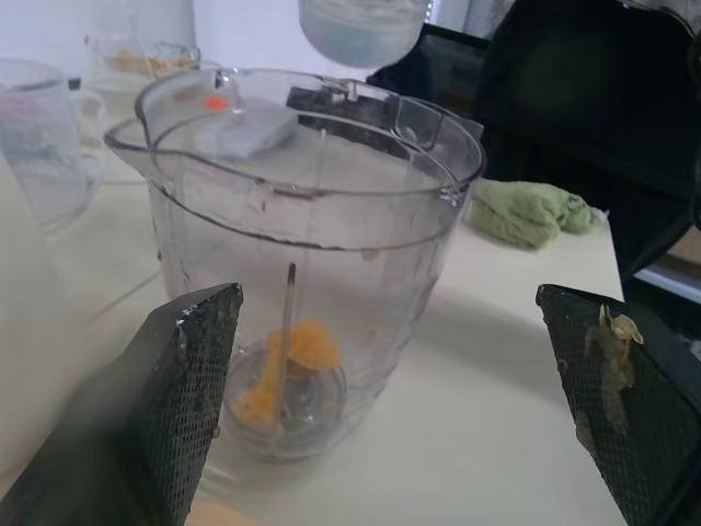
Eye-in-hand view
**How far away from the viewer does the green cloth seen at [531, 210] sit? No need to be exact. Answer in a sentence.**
Its depth is about 47 centimeters.

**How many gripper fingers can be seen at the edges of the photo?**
Two.

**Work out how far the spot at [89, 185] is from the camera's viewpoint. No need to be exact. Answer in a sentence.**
I'd say 44 centimeters.

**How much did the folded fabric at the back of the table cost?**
Can't tell from the photo.

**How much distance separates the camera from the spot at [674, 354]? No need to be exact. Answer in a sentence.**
The spot at [674, 354] sits about 6 centimeters away.

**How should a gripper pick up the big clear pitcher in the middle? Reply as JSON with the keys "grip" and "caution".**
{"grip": "Hold it firmly but gently by its sides and keep it upright", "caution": "Do not squeeze too hard or tip it, as there is something inside"}

